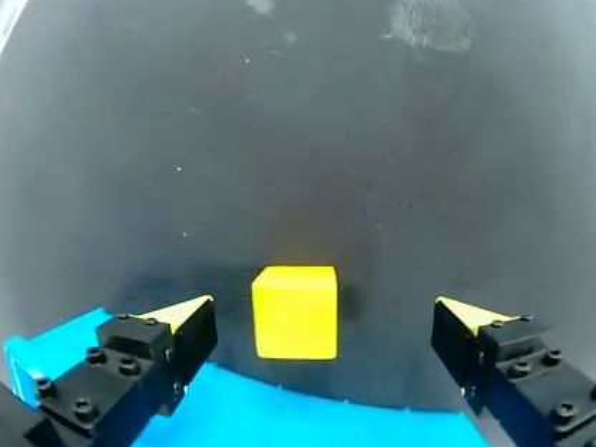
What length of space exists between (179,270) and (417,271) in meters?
0.110

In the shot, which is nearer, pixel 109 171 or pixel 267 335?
pixel 267 335

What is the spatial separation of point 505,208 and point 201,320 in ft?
0.470

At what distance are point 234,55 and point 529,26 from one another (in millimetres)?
174

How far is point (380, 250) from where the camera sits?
128 mm

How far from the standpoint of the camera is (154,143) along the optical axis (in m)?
0.132

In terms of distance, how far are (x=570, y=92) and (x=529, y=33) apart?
0.146 ft

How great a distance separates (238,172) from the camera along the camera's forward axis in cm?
13.0

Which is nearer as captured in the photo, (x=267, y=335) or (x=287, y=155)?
(x=267, y=335)

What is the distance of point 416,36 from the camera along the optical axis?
11.9 cm

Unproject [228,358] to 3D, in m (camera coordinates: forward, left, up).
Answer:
(0.138, 0.035, -0.068)

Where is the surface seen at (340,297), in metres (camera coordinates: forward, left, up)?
(0.131, -0.018, -0.033)

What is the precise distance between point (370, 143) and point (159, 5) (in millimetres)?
145

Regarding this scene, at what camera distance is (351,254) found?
0.424 ft

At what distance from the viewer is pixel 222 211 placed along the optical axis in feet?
0.434

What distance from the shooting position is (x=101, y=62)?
132 millimetres

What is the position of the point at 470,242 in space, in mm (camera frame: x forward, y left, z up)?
(125, -80, -11)

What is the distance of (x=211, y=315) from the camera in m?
0.111

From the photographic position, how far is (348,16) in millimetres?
121

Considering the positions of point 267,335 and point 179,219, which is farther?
point 179,219

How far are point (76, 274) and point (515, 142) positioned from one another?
25.2 centimetres
